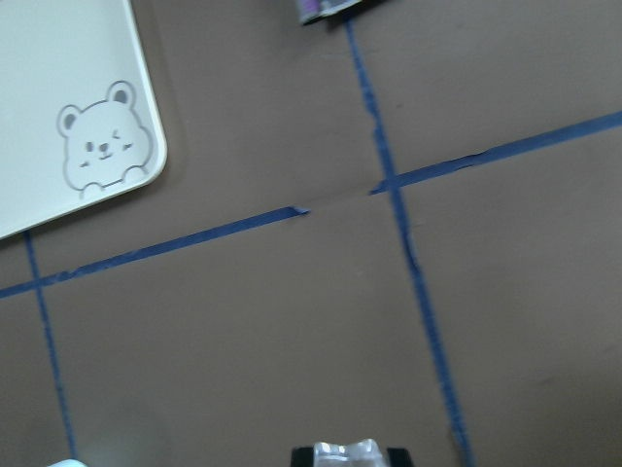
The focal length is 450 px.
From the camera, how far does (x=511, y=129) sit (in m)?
0.33

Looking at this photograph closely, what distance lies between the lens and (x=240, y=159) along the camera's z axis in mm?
401

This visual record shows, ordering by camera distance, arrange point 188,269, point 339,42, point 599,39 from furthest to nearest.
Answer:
point 188,269 > point 339,42 > point 599,39

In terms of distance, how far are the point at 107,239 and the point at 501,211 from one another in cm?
36.6

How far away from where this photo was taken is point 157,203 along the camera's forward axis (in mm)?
431

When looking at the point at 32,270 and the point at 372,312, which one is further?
the point at 32,270

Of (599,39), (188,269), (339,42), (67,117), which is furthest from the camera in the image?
(67,117)

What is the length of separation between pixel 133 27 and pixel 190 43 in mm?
63

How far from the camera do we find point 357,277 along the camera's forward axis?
0.37 m

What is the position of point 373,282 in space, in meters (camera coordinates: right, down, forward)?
(0.050, 0.041, 0.363)

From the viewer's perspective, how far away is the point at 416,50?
0.35 m

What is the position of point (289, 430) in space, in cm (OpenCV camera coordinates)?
(-2.0, 17.2, 39.0)

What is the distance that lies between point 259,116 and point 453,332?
0.24 meters

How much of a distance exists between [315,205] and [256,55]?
0.14 meters

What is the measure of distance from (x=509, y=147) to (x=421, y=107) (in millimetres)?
72

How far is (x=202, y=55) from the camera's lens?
1.353 feet

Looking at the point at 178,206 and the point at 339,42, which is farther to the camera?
the point at 178,206

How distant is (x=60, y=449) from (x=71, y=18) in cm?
45.1

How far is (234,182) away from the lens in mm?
403

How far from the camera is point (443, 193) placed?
0.34 metres

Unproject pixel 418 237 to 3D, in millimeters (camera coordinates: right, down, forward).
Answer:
(83, 5, 351)

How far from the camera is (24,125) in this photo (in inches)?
19.03

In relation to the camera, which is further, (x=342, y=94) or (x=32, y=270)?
(x=32, y=270)
